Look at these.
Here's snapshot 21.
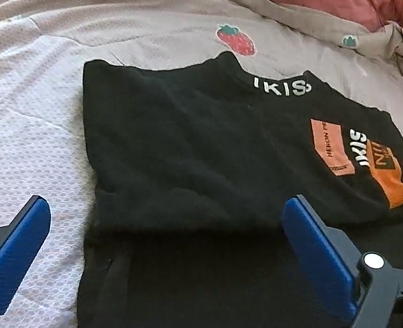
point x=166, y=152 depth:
8.2 inches
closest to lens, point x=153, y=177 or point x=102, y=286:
Point x=102, y=286
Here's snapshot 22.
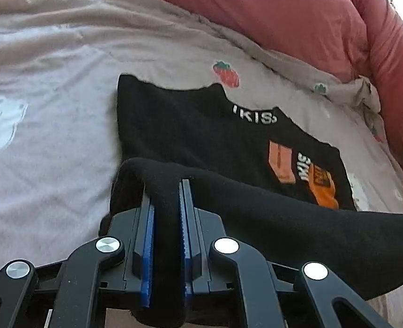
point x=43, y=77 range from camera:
12.3 inches
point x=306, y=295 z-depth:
2.7 inches
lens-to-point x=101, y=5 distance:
16.0 inches
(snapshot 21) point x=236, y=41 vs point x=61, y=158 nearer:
Point x=61, y=158
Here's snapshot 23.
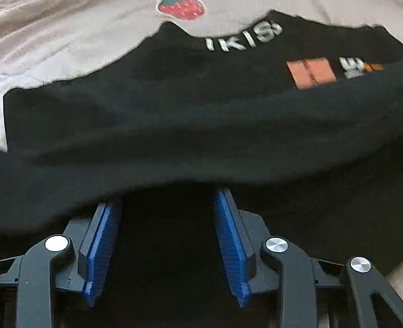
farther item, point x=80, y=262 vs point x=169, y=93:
Point x=169, y=93
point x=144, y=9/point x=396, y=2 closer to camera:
Point x=144, y=9
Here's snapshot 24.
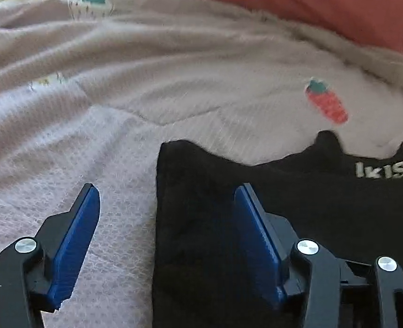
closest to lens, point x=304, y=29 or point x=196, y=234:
Point x=196, y=234
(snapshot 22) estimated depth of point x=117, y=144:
12.1 inches
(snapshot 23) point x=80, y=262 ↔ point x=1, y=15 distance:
13.4 inches
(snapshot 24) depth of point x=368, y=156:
11.0 inches
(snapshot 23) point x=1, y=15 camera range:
9.9 inches
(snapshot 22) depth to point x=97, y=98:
13.2 inches
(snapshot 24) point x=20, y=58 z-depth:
8.8 inches
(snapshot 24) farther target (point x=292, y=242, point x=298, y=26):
Point x=298, y=26
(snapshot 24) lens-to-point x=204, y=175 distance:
6.9 inches
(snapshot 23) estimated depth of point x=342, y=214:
5.8 inches
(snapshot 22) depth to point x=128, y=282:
2.8 inches
